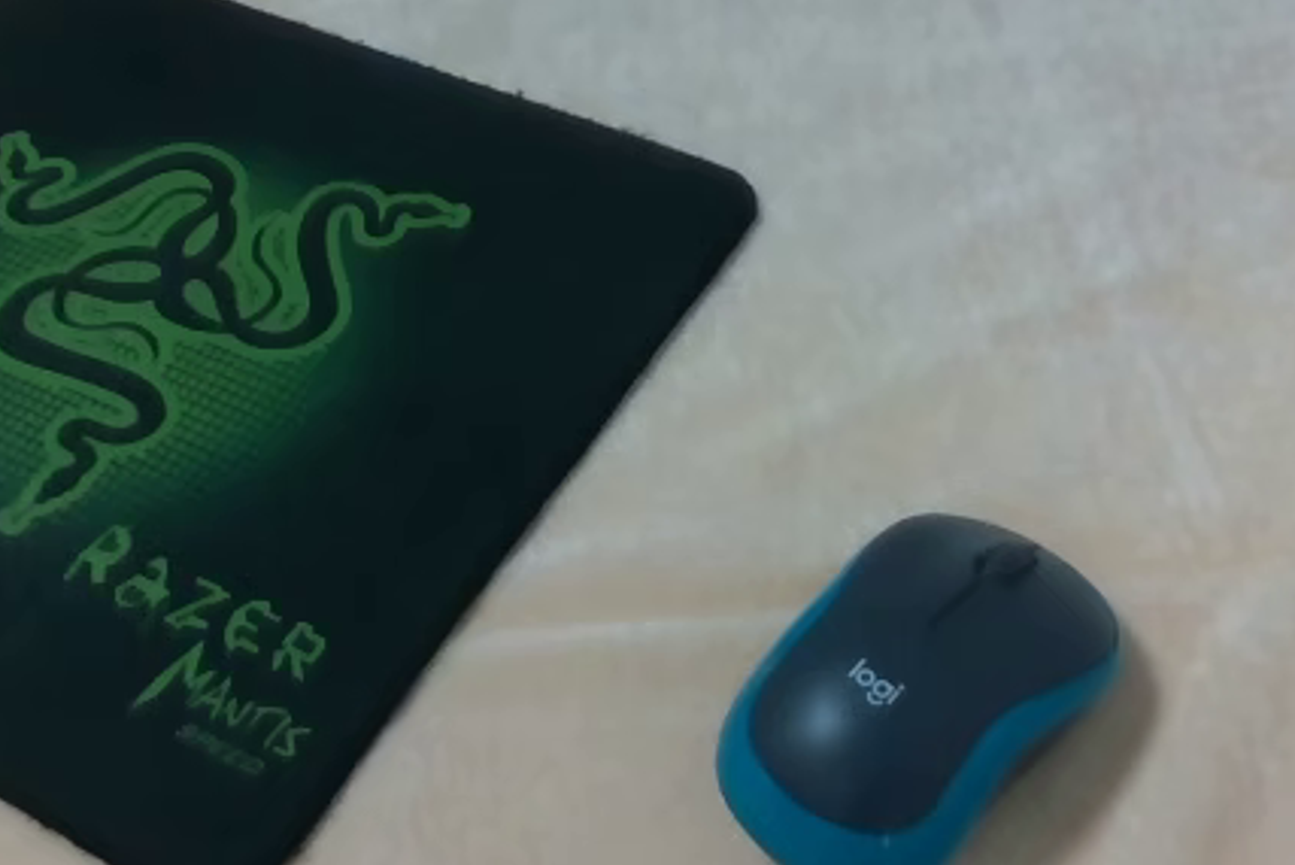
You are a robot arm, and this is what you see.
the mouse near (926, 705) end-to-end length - 9.0 cm.
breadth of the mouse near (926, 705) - 5.3 cm.
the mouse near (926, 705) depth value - 36.7 cm.
